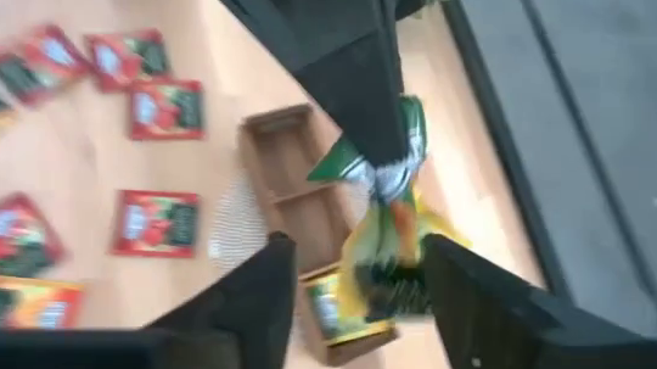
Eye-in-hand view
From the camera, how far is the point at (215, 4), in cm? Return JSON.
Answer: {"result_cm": 47.5}
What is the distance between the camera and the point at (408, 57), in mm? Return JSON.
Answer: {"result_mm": 532}
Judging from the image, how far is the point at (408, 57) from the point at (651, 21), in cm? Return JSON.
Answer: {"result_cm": 219.3}
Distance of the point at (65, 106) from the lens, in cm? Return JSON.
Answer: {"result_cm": 39.8}
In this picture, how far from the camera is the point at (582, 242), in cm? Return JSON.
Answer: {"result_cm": 155.3}
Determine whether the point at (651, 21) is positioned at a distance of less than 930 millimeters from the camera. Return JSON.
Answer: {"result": false}
